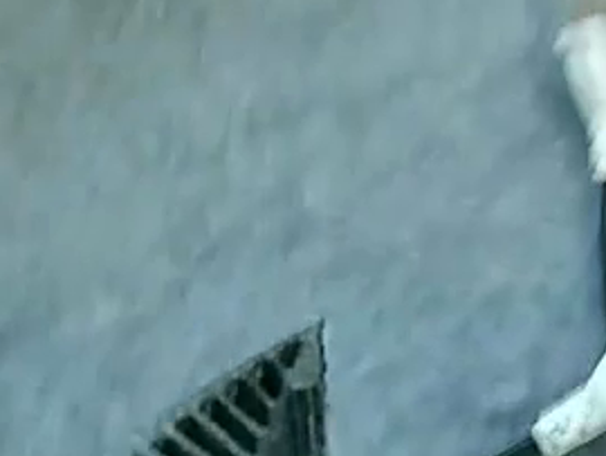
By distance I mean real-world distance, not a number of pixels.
Say how far point 454,176 is from point 382,131. Roughly is fine. Use a full sentence.
The distance separating point 454,176 and point 382,131 is roughly 3 cm.
Verify: point 559,414 has smaller depth from the camera than point 382,131. Answer yes or no.
Yes.
Camera distance of point 254,315? Roughly is fine. Use a full sentence.
In this image, the depth of point 254,315 is roughly 29 cm.
Report the depth value at point 548,454. Roughly is fine. Use a full sentence.
The camera's distance to point 548,454 comes out to 25 cm.
